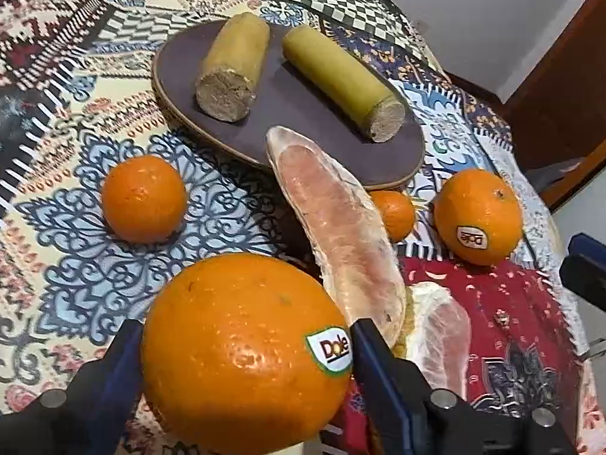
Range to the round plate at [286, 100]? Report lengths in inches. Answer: 9.5
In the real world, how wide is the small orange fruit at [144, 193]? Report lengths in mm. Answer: 35
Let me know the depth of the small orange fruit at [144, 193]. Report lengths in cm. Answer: 13.9
